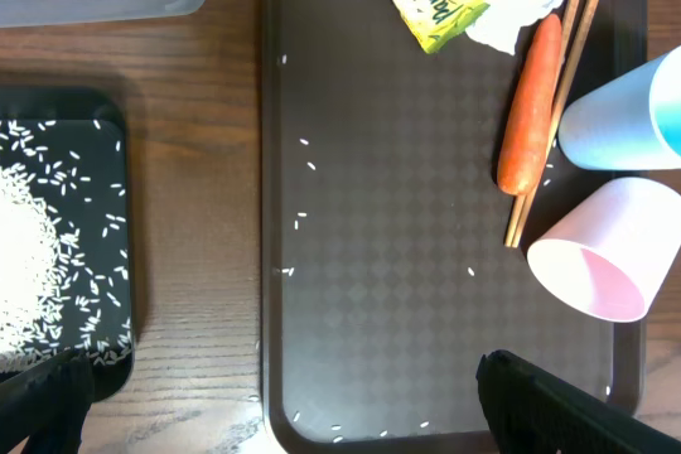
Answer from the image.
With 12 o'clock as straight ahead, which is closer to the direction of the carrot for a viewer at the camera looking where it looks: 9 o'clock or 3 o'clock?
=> 3 o'clock
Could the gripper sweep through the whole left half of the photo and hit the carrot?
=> no
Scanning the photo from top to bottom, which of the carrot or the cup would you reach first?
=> the carrot
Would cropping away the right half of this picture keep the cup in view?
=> no
